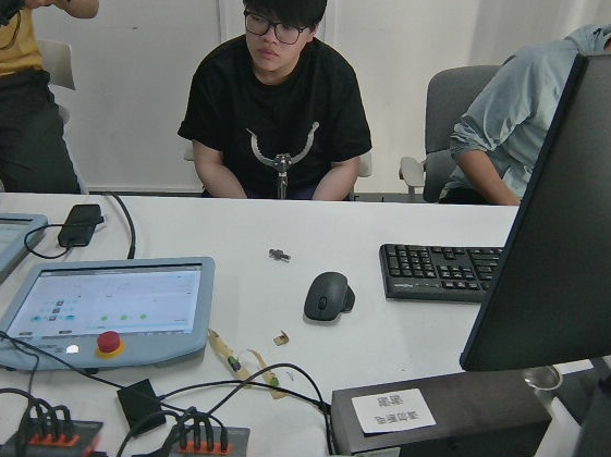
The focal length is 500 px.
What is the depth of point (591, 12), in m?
1.645
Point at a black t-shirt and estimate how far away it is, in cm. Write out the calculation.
Location: (230, 105)
Edges: (180, 135), (359, 91)
Size in the image = √((359 − 180)² + (135 − 91)²) = 184 px
Real size ≈ 52.0 cm
Distance from the camera = focal length × real size ÷ size in the image = 500 × 52.0 ÷ 184 = 141.3 cm
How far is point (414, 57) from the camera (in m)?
2.094
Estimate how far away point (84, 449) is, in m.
0.546
